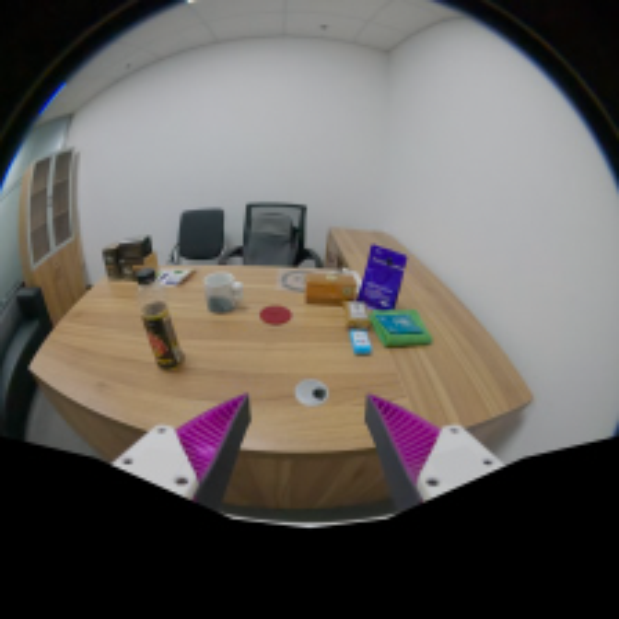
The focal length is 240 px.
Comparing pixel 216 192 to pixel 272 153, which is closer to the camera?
pixel 272 153

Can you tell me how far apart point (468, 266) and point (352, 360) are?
72.6 cm

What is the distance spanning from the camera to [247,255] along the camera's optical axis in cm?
151.2

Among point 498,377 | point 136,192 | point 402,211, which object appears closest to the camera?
point 498,377

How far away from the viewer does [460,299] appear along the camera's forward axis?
937 millimetres

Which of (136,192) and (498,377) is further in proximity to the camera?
(136,192)

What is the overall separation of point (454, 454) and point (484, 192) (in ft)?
3.409

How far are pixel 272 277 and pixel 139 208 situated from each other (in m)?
1.856

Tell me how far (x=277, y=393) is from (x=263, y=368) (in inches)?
2.91

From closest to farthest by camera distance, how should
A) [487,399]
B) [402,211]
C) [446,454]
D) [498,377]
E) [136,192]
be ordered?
[446,454] → [487,399] → [498,377] → [402,211] → [136,192]

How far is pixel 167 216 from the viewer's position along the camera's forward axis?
1.779 metres

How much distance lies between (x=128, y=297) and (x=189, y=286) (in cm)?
24.9

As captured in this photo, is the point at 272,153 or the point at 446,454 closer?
the point at 446,454

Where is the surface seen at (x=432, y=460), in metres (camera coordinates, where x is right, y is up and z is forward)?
(0.047, -0.059, 0.070)

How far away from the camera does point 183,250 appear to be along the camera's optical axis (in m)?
1.664

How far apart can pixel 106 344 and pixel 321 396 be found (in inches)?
23.60

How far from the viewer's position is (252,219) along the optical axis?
4.841 feet

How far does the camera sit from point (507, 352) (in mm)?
627

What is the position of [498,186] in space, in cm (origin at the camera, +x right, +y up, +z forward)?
(71.2, 46.1, 60.0)

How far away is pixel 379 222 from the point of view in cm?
188.3

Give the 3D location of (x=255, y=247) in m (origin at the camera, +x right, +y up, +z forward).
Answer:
(-0.354, 0.388, 1.483)

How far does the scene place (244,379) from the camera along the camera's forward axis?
47.7 cm

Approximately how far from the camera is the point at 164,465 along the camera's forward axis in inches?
2.43
